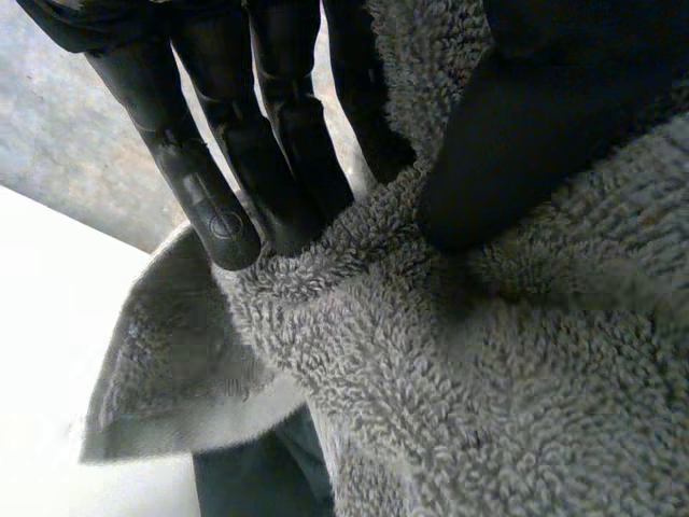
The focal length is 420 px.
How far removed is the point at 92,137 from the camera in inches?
18.42

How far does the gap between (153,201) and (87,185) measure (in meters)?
0.072

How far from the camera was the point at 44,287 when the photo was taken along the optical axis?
0.373 metres

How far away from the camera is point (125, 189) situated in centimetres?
49.2

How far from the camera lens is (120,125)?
471mm

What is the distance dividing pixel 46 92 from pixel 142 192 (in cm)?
13.6

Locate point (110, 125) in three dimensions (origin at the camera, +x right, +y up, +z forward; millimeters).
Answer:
(-263, 153, 469)

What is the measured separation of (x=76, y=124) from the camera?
46.1 cm

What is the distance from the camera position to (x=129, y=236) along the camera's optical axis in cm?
50.9

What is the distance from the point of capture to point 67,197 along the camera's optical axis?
0.481 metres

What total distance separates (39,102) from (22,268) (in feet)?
0.632

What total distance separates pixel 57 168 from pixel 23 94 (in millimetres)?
79

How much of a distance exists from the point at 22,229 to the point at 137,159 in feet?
0.448

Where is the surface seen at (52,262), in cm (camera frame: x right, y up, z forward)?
(-28.3, 0.0, 40.4)

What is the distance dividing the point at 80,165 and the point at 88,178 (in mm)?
16

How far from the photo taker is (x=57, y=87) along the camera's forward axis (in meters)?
0.446

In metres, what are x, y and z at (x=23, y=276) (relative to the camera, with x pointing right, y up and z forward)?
(-0.285, -0.012, 0.370)

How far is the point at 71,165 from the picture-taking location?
472mm
